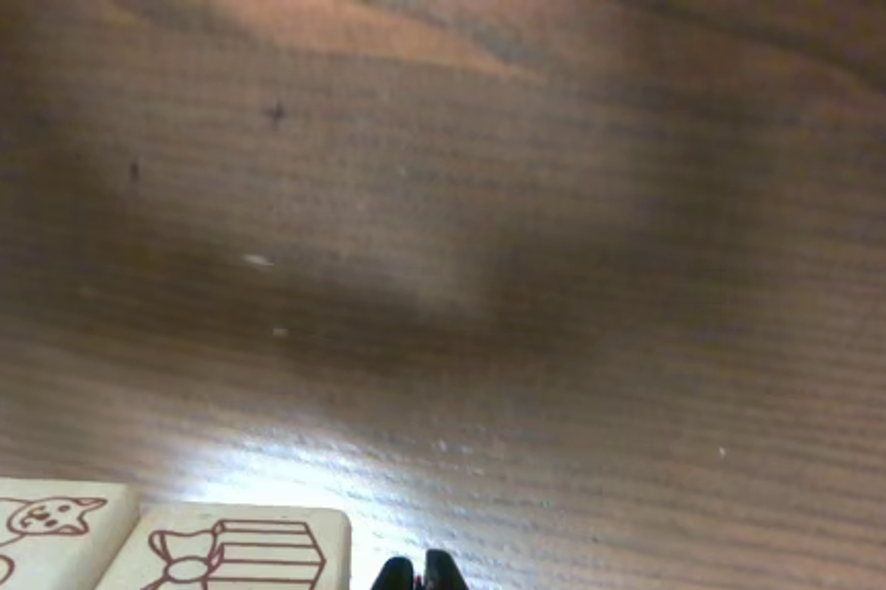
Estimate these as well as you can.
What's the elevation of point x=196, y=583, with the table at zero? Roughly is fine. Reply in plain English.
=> Measured up from the table, point x=196, y=583 is at 3 inches.
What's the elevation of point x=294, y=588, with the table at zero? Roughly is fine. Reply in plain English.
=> Point x=294, y=588 is 3 inches above the table.
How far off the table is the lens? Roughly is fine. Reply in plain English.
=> The lens's height over the table is 6 inches.
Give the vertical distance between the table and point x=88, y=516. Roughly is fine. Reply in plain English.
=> Measured up from the table, point x=88, y=516 is at 3 inches.
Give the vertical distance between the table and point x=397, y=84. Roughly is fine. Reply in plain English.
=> Relative to the table, the height of point x=397, y=84 is 0 inches.
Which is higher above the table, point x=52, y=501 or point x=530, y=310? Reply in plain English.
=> Of point x=52, y=501 and point x=530, y=310, point x=52, y=501 is higher.
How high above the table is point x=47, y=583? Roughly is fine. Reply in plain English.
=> Point x=47, y=583 is 3 inches above the table.
